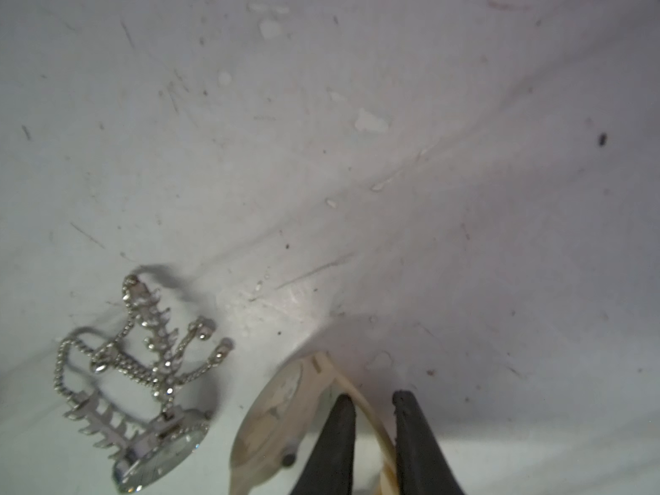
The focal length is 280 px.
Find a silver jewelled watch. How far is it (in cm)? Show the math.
Location: (152, 451)
Opposite edges: (103, 345), (201, 442)
Span in pixels = sqrt((201 - 103)^2 + (442 - 345)^2) = 138 px
True span: about 4.9 cm
Depth = focal length * true span / span in pixels = 280 * 4.9 / 138 = 9.9 cm
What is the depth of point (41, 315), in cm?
10.3
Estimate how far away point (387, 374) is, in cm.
10.0
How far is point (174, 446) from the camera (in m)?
0.097
